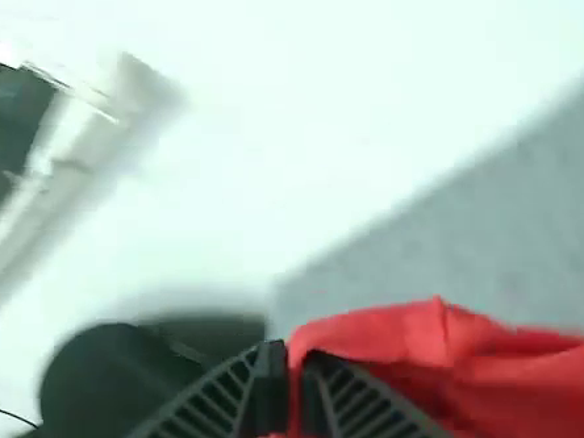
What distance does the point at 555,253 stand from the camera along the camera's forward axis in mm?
407

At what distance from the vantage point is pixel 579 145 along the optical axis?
1.441ft

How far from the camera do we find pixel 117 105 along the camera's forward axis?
0.48 metres

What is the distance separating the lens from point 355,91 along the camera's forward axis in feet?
1.60

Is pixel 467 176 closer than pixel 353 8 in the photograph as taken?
No

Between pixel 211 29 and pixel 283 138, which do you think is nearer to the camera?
pixel 211 29

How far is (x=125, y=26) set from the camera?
0.45m

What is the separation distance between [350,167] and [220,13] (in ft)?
0.59

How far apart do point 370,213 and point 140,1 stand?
28.2 centimetres

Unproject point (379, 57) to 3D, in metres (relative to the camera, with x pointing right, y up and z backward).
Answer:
(0.068, 0.125, -0.465)

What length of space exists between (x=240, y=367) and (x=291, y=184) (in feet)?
1.49

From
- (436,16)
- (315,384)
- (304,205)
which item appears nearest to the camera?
(315,384)

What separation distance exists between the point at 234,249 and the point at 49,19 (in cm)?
29.2

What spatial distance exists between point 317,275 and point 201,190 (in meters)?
0.15

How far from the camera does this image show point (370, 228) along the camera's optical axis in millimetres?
598

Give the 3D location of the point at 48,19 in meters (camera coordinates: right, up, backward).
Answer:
(-0.173, 0.141, -0.443)

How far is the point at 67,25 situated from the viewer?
0.45 m

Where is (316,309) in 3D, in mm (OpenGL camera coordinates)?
(25, -92, -599)

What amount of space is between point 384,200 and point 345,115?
0.356 ft

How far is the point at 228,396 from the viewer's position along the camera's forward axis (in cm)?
10.9

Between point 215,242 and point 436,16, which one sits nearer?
point 436,16

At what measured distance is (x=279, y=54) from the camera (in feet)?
1.53

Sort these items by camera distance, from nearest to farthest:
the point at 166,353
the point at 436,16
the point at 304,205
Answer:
1. the point at 436,16
2. the point at 304,205
3. the point at 166,353
